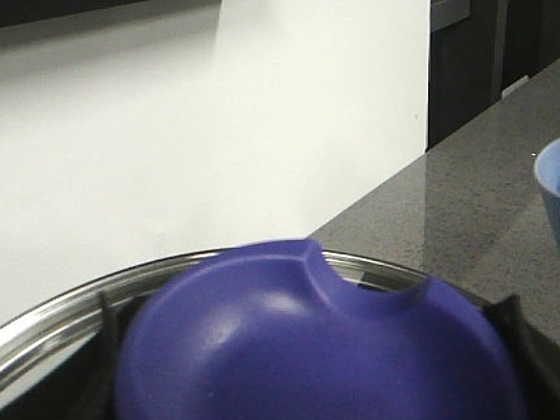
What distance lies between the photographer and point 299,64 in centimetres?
63.8

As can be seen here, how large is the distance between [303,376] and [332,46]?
61.1cm

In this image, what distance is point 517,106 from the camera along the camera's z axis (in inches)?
41.75

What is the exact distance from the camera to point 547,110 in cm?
103.2

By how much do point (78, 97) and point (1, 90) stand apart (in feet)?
0.182

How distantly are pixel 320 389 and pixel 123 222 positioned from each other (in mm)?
447

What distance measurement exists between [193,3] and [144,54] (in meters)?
0.063

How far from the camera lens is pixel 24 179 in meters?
0.445

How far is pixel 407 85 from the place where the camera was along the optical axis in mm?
827

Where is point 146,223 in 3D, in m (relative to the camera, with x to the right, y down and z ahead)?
(-0.109, 0.011, 0.542)

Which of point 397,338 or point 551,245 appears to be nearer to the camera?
point 397,338

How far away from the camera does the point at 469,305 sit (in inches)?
3.90

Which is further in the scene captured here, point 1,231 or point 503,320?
point 1,231

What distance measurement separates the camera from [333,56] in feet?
2.229

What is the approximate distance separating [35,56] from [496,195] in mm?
565

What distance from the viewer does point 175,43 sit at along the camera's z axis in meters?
0.510

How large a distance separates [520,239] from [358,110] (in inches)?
9.20

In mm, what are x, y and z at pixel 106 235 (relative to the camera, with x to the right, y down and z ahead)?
(-134, 19, 513)

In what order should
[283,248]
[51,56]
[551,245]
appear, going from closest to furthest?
[283,248] < [51,56] < [551,245]

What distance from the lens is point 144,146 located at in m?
0.516

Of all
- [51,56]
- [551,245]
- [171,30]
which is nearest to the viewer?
[51,56]

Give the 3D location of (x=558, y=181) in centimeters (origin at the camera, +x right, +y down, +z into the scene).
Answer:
(18.6, -1.9, 42.1)

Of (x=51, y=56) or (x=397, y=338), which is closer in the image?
(x=397, y=338)
